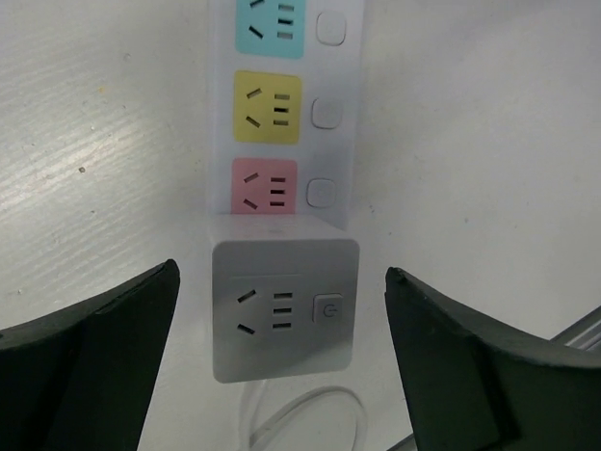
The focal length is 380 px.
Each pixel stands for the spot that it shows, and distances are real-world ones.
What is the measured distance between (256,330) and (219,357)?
18 mm

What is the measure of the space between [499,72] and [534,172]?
0.252 ft

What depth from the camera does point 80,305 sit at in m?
0.100

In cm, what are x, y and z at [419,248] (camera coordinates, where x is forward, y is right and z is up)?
(26.2, 8.2, -1.6)

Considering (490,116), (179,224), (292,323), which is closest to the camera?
(292,323)

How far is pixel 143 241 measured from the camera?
213mm

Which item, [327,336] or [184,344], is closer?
[327,336]

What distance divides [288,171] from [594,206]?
0.259m

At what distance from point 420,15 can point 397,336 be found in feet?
0.652

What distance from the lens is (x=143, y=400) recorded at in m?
0.117

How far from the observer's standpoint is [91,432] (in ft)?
0.288

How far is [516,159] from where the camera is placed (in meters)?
0.270

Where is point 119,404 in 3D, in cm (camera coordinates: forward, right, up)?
(10.1, -5.0, -4.9)

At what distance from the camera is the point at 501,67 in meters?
0.253

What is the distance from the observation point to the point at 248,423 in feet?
0.828

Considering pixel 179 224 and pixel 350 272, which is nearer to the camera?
pixel 350 272

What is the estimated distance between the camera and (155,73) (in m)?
0.199

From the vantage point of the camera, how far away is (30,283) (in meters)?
0.201

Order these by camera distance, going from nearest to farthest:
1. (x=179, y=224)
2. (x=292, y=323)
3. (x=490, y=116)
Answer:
(x=292, y=323) < (x=179, y=224) < (x=490, y=116)

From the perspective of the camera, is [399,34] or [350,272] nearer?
[350,272]

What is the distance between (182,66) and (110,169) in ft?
0.221

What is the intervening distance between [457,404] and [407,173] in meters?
0.185

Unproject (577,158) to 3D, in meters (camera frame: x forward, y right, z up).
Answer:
(0.284, 0.209, 0.050)
